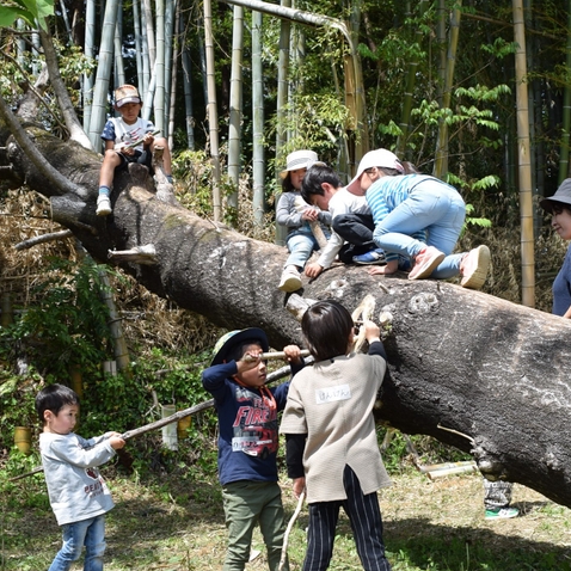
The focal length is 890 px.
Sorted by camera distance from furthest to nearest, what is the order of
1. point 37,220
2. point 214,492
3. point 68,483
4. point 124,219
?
point 37,220, point 214,492, point 124,219, point 68,483

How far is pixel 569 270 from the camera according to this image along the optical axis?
3631mm

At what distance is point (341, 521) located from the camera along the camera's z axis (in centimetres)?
491

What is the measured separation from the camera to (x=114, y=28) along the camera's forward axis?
724cm

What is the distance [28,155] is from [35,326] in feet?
7.65

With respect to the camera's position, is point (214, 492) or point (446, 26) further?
point (446, 26)

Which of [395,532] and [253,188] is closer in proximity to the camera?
[395,532]

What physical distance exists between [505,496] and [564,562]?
1.39 m

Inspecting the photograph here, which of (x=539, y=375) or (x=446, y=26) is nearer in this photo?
(x=539, y=375)

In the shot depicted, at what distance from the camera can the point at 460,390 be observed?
342 cm

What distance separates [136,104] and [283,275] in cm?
219

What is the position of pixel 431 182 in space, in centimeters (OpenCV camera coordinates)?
(65, -46, 394)

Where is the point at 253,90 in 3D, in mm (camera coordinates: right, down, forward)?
(-279, -1728, 7912)

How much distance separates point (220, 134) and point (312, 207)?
6.28m

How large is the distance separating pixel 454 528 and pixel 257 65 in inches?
192

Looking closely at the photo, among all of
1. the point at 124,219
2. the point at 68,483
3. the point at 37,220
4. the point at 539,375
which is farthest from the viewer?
the point at 37,220

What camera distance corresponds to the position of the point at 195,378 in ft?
23.9

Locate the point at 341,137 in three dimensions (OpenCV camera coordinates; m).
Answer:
(0.47, -1.24, 7.51)

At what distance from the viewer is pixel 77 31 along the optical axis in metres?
11.3

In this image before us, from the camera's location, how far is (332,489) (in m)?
3.14

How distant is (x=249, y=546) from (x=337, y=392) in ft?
2.53

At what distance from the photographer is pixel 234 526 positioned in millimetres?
3480

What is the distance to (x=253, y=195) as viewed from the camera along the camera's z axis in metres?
8.17
